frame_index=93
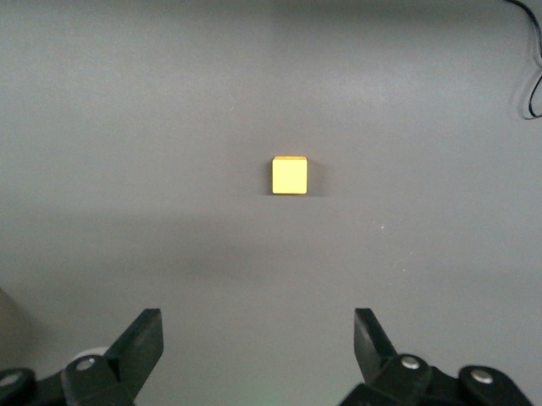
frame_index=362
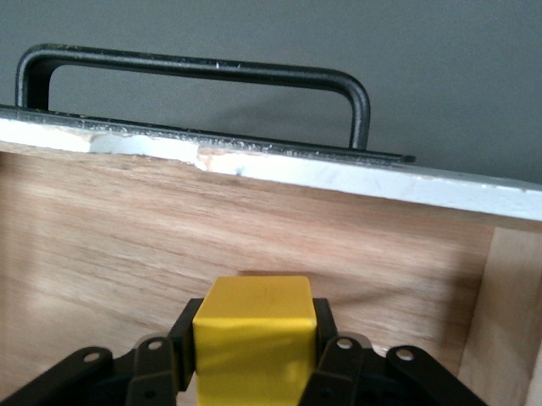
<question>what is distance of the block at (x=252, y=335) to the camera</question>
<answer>About 12.4 centimetres.</answer>
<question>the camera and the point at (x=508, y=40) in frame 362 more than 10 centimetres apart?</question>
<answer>Yes.</answer>
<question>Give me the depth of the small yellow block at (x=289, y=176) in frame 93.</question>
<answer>About 48.4 centimetres.</answer>
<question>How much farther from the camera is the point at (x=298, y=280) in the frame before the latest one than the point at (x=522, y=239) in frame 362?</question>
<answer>43.1 centimetres.</answer>
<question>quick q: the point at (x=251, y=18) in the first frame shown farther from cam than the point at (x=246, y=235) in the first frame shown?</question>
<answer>No.</answer>
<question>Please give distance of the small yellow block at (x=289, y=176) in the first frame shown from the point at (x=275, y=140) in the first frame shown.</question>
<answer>About 7.3 centimetres.</answer>
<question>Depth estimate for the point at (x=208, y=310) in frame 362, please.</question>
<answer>About 13.0 centimetres.</answer>
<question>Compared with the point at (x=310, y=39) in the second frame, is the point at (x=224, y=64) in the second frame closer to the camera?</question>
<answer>Yes.</answer>
